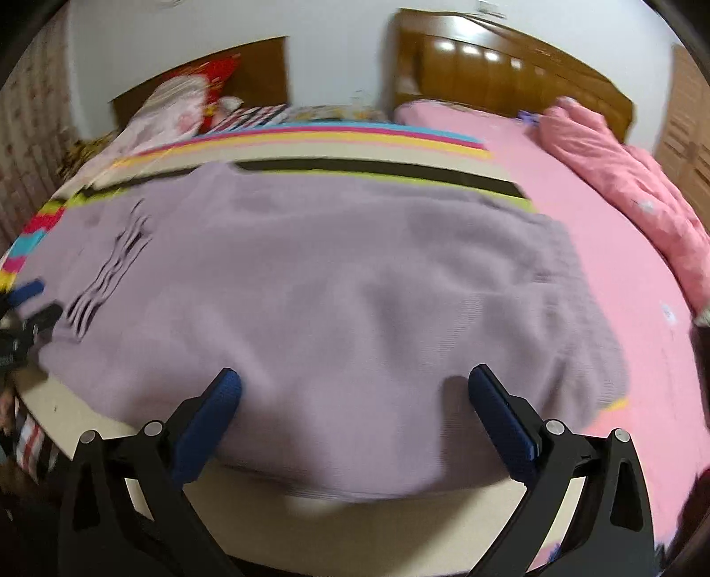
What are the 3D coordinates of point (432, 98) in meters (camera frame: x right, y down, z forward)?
(0.405, -1.005, 1.159)

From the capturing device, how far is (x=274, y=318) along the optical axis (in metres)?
0.140

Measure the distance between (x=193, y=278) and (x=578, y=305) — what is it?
0.251 metres

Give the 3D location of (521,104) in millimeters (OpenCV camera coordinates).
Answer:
(935, -1047, 1081)

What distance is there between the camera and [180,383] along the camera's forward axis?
0.360ft

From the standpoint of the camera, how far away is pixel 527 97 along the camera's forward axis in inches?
40.94

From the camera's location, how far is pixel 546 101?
102.1 cm

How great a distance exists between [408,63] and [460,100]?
34.2cm

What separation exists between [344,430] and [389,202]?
0.158m

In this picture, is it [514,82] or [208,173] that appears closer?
[208,173]

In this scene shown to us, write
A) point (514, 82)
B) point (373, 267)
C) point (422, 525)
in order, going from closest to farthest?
1. point (422, 525)
2. point (373, 267)
3. point (514, 82)

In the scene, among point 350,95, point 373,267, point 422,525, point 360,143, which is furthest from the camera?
point 350,95

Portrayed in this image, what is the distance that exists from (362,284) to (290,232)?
0.227 feet

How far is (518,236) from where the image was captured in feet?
0.555

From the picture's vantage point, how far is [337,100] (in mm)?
1363

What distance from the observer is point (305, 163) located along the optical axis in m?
0.313

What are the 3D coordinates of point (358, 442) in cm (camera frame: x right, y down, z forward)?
(0.1, 6.1, 9.7)

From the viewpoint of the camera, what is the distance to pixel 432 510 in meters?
0.092

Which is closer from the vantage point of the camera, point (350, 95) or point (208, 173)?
point (208, 173)

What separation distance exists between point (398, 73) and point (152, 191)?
1.446 m

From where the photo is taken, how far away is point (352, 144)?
363 mm

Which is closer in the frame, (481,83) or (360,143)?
(360,143)

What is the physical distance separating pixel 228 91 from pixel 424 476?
1907 millimetres
